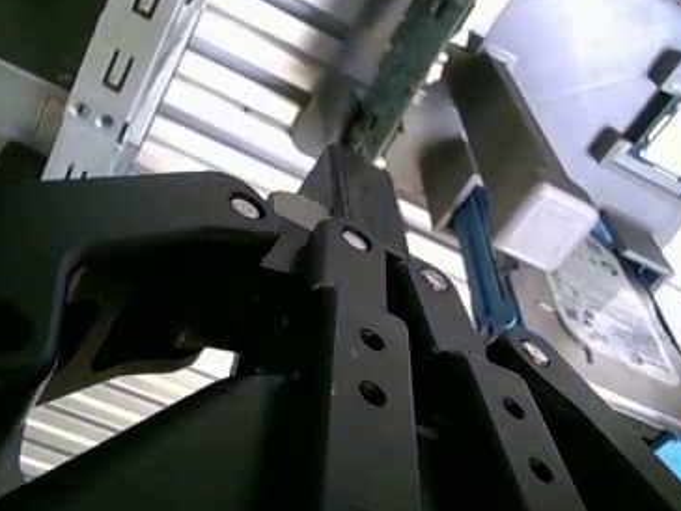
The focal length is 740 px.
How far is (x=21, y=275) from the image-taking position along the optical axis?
0.251 ft

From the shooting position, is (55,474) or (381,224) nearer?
(55,474)

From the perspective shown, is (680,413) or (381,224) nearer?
(381,224)

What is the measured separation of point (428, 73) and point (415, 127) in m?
0.093

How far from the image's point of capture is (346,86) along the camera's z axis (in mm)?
355

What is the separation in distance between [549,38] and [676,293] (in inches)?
7.47

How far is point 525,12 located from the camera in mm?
339

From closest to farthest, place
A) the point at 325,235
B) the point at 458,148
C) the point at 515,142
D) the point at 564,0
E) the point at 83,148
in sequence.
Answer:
the point at 325,235
the point at 83,148
the point at 515,142
the point at 564,0
the point at 458,148

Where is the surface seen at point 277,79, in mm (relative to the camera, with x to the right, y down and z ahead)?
(-32, -88, 364)

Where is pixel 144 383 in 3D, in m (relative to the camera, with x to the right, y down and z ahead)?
(-0.126, 0.082, 0.474)

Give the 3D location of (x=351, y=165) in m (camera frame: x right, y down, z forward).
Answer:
(0.002, -0.019, 0.153)

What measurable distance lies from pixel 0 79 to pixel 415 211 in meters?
0.249

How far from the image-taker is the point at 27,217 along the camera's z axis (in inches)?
3.33

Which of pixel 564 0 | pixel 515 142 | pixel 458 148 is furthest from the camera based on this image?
pixel 458 148

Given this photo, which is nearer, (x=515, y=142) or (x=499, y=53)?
(x=515, y=142)

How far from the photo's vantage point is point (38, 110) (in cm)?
20.6

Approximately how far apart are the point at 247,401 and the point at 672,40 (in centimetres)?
33.6

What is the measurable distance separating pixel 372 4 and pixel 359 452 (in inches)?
11.90

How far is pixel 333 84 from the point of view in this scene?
0.360 m

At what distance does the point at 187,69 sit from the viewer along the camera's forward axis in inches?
14.16

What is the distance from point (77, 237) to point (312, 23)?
285 millimetres

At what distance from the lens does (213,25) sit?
34.8cm

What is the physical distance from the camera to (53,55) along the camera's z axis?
0.214 metres
